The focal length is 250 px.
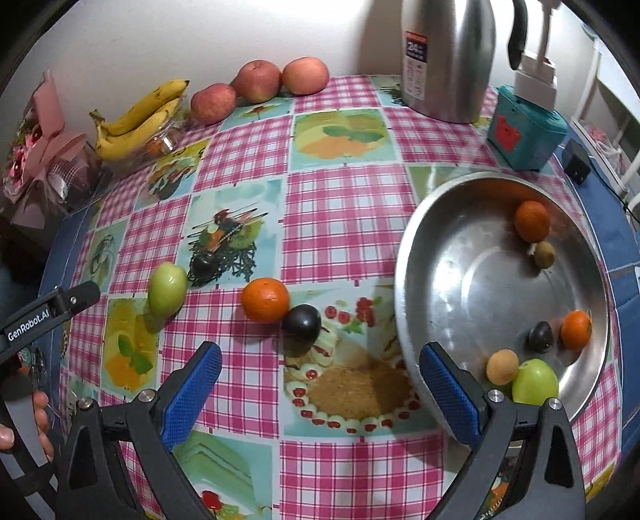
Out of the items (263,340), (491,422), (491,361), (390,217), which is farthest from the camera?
(390,217)

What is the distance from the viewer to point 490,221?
0.613 feet

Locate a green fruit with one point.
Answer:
(534, 382)

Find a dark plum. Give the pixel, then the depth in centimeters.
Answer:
(301, 323), 16.5 centimeters

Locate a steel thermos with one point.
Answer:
[447,56]

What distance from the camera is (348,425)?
0.499 ft

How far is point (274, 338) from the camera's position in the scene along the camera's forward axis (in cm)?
18.6

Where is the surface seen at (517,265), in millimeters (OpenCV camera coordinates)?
(180, -9, 170)

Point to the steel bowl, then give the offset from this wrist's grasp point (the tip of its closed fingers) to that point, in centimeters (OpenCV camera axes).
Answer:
[431,256], offset (8.8, -5.1, 5.0)

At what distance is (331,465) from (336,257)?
0.545ft

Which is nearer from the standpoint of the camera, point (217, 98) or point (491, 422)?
point (491, 422)

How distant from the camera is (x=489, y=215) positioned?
18.6cm

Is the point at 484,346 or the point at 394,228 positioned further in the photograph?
the point at 394,228

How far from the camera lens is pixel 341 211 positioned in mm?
216

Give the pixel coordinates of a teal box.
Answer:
(526, 128)

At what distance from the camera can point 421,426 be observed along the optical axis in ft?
0.467

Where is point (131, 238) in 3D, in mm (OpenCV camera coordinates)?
(-258, -51, 263)

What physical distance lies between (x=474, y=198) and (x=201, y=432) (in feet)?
1.035

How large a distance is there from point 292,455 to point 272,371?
0.230ft

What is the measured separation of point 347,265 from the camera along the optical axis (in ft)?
0.647

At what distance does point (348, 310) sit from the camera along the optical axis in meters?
0.184

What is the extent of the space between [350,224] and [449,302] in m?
0.106
